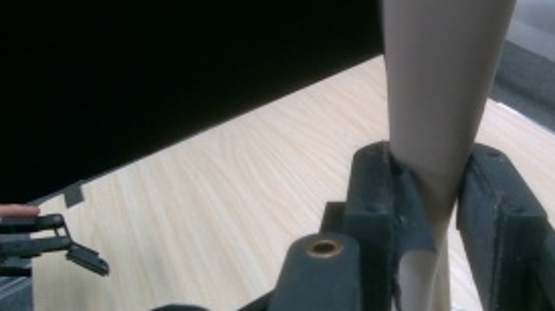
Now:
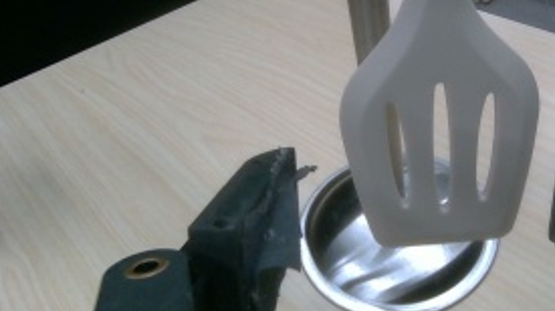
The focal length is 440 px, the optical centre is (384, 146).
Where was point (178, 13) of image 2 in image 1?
[284, 102]
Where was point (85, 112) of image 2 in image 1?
[196, 200]
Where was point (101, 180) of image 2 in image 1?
[199, 278]
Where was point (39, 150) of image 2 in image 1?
[156, 234]
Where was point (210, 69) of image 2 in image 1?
[303, 173]
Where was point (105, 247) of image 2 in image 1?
out of view
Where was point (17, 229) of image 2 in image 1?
out of view
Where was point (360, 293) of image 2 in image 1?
out of view
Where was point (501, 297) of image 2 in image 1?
out of view
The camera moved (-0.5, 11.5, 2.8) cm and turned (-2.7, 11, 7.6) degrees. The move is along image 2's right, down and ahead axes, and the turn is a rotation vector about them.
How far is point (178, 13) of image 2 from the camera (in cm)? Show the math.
In image 1: (284, 102)
Lens distortion: small
Corrected for the turn = (284, 102) rotated by (2.7, -11, -7.6) degrees = (182, 98)
Shift in y = 98 - 13 = 85 px
Pixels from centre = 98 - 146 = -48 px
Depth = (focal length * move down - pixels from centre * move ahead) / shift = (440 * 11.5 - (-48) * 2.8) / 85 = (5060 - (-134.4)) / 85 = 5194.4 / 85 = 61.1 cm
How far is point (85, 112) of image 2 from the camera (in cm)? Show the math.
In image 1: (196, 200)
Lens distortion: small
Corrected for the turn = (196, 200) rotated by (2.7, -11, -7.6) degrees = (96, 217)
Shift in y = 217 - 112 = 105 px
Pixels from centre = 217 - 146 = 71 px
Depth = (focal length * move down - pixels from centre * move ahead) / shift = (440 * 11.5 - 71 * 2.8) / 105 = (5060 - 198.8) / 105 = 4861.2 / 105 = 46.3 cm
